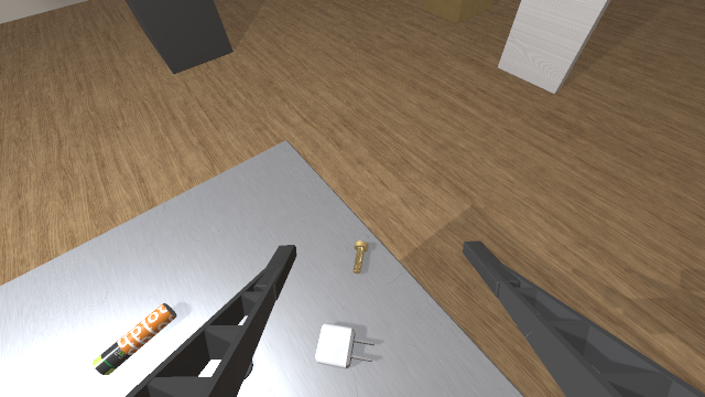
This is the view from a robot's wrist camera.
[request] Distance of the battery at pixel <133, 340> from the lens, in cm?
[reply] 25.8 cm
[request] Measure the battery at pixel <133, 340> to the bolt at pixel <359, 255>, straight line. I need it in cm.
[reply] 21.6 cm
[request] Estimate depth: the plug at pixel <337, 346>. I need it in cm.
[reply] 24.5 cm
